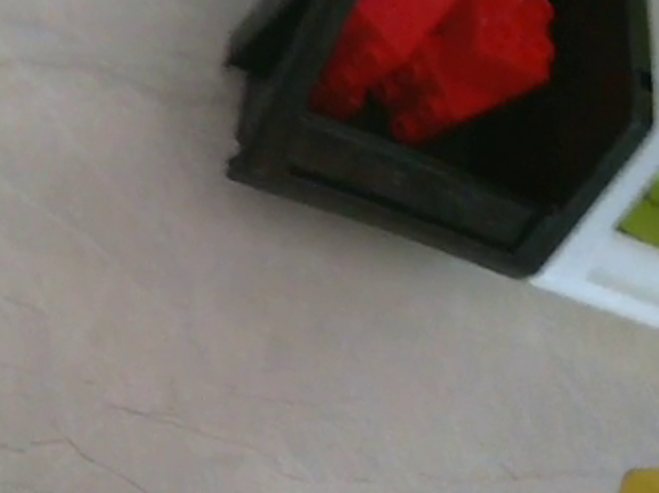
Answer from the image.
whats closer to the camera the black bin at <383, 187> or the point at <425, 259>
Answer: The nearer to the camera, of the black bin at <383, 187> and the point at <425, 259>, is the black bin at <383, 187>.
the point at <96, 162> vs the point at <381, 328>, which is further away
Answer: Measured from the camera, the farther of the point at <96, 162> and the point at <381, 328> is the point at <381, 328>.
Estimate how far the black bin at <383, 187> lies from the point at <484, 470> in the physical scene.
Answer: The distance of the point at <484, 470> from the black bin at <383, 187> is about 113 mm.
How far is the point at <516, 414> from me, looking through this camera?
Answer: The range from the camera to the point at <516, 414> is 308 mm.
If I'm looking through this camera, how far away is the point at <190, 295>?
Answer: By my estimate, the point at <190, 295> is 247 mm from the camera.
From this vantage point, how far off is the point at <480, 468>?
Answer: In this image, the depth of the point at <480, 468> is roughly 292 mm.
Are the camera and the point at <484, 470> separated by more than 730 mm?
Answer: No.
